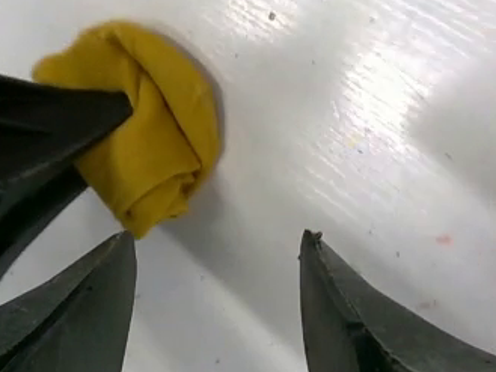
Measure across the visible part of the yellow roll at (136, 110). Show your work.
Physical size ≈ 9.2 cm
Edges: (83, 31), (192, 195)
Size in pixels = √((192 − 83)² + (195 − 31)²) = 197 px
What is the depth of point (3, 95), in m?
0.239
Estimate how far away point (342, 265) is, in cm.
12.0
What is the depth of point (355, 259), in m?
0.232
